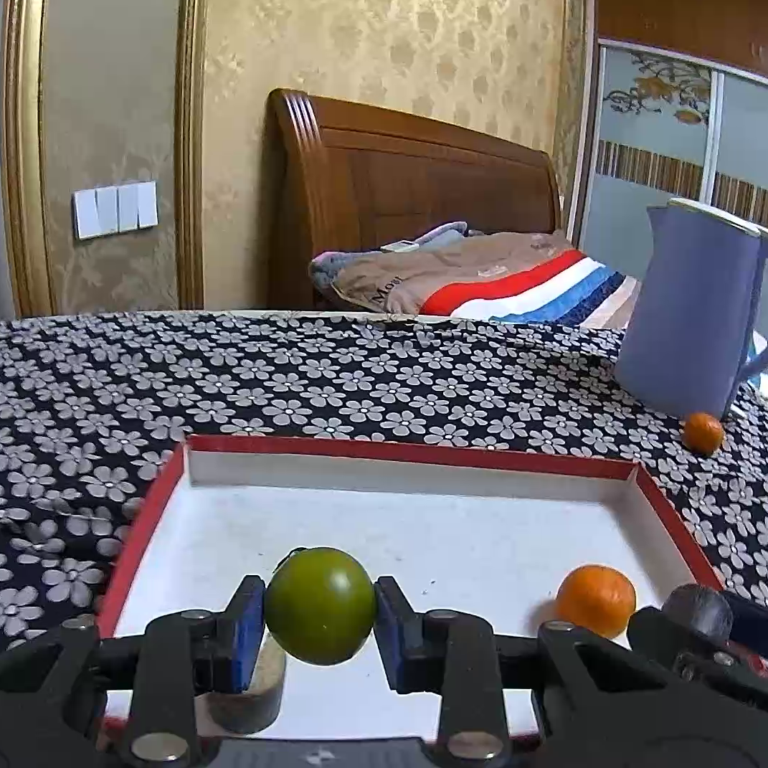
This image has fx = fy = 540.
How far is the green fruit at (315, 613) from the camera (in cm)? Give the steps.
True size ≈ 3.2 cm
Edge pixels: (293, 656), (347, 554)
Size in pixels = √((347 − 293)² + (656 − 554)²) = 115 px
Distance = focal length × true size / size in pixels = 540 × 3.2 / 115 = 15.0 cm
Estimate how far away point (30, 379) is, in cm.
47.7
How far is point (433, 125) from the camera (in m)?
1.475
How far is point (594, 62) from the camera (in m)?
2.478
